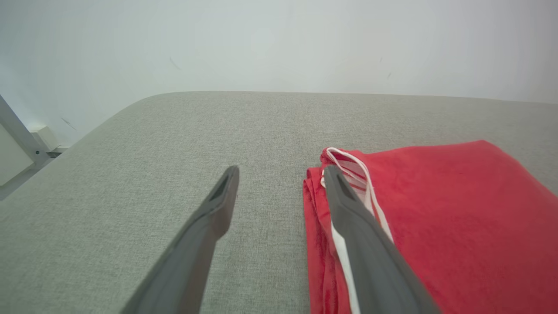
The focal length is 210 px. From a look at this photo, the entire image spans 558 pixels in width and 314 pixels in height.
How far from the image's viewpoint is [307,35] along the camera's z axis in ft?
1.719

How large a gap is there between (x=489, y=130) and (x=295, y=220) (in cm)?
32.8

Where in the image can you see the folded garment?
[445, 209]

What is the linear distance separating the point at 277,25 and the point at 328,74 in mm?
178

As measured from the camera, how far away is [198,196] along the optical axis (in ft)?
0.657

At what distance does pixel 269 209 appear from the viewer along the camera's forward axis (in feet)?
0.622

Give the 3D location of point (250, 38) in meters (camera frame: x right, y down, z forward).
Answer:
(-0.076, -0.326, 0.532)

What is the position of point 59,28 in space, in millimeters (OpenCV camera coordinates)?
(-591, -371, 522)

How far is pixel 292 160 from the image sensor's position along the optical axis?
0.781ft

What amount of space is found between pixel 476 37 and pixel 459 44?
43mm

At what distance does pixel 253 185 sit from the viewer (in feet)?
0.689

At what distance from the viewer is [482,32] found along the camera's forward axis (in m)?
0.491

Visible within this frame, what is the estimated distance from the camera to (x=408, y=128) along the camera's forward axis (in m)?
0.297

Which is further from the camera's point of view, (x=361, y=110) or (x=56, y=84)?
(x=56, y=84)

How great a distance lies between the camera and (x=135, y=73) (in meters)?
0.589

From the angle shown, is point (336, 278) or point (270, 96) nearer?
point (336, 278)

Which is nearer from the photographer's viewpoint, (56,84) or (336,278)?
(336,278)

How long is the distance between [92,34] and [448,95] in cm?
99.0
